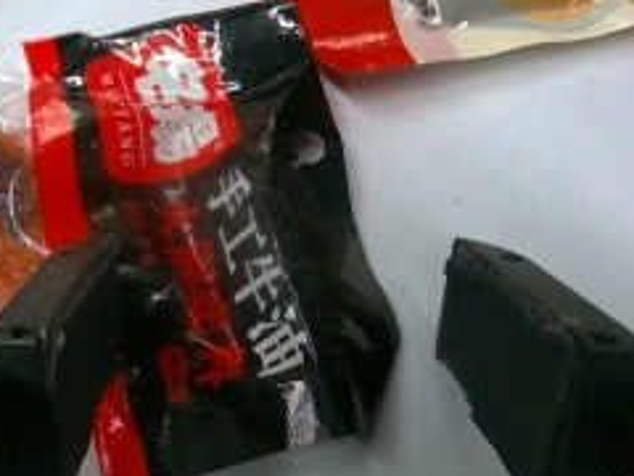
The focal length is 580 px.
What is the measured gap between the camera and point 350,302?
4.16 inches

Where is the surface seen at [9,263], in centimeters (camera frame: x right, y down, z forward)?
(-5.7, 0.5, 9.9)

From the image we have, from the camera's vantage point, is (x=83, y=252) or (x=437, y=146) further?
(x=437, y=146)

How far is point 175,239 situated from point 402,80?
71mm

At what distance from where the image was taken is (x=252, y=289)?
0.103m

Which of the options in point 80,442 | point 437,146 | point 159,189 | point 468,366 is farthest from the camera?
point 437,146

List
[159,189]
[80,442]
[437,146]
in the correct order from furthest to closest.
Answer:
[437,146] > [159,189] > [80,442]

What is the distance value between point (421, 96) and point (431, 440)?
0.260ft

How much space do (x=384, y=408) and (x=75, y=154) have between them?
0.079 metres

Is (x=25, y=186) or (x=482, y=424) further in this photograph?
(x=25, y=186)

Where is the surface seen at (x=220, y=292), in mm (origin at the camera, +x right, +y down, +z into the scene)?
(-18, 10, 104)

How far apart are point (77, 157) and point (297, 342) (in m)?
0.060

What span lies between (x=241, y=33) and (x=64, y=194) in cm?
5.7

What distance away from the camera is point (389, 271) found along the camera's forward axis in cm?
12.0

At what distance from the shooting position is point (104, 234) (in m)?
0.106

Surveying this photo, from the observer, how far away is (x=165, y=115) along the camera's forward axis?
0.126 metres

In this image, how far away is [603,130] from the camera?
138 mm

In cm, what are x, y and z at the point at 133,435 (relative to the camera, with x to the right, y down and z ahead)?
(-3.3, 3.5, 9.8)

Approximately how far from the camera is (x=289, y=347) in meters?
0.099

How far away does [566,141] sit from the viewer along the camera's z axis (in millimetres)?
136

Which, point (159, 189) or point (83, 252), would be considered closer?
point (83, 252)

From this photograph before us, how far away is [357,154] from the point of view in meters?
0.135

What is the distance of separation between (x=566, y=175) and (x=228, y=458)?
0.091 m
